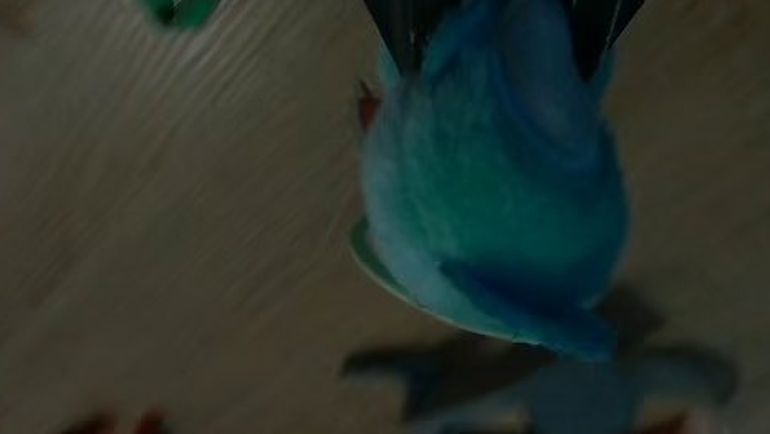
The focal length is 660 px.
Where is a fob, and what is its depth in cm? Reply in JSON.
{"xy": [495, 179], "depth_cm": 7.0}
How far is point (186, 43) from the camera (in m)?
0.221
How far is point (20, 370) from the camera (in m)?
0.369
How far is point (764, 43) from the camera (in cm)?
21.2
